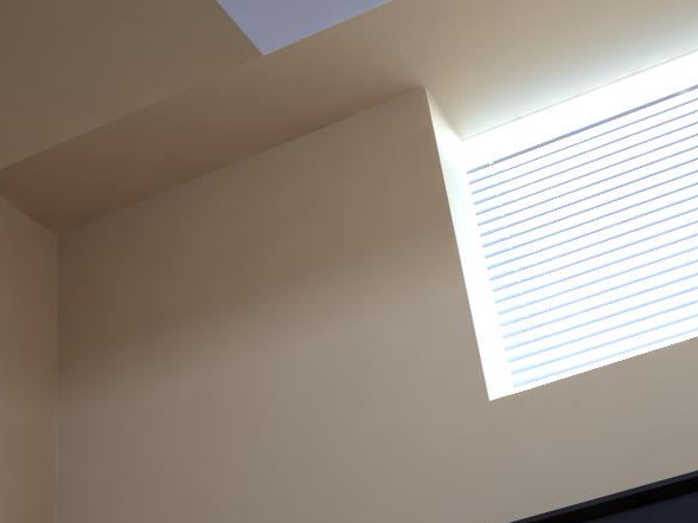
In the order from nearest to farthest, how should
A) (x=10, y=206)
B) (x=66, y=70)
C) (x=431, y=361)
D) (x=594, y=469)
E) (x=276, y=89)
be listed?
1. (x=66, y=70)
2. (x=594, y=469)
3. (x=431, y=361)
4. (x=276, y=89)
5. (x=10, y=206)

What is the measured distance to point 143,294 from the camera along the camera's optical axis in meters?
5.16

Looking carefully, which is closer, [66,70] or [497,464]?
[66,70]

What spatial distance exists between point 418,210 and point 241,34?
1.84m

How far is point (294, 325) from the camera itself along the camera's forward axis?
184 inches

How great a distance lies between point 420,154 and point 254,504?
1.71m

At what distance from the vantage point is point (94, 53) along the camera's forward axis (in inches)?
117

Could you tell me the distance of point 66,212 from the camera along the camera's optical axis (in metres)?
5.45

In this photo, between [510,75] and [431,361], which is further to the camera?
[510,75]

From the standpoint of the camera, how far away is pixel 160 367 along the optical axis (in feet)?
16.1

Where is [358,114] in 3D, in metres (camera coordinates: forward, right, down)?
(5.05, 0.05, -0.70)

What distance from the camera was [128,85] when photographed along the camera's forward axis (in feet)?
10.1

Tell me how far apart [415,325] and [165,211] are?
5.24ft

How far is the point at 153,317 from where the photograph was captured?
507cm

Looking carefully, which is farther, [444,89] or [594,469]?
[444,89]

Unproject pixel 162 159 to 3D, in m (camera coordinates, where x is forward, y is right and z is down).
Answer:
(5.18, -0.89, -0.49)

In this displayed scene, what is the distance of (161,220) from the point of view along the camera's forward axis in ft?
17.5

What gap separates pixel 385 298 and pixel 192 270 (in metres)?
1.07

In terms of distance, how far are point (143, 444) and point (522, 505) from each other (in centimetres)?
182

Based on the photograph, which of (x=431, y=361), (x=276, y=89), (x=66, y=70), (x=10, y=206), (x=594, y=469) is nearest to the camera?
(x=66, y=70)

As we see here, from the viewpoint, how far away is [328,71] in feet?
15.7

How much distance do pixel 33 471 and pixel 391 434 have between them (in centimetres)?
169

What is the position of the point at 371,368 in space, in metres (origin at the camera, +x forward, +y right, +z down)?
(4.40, 0.09, 0.45)
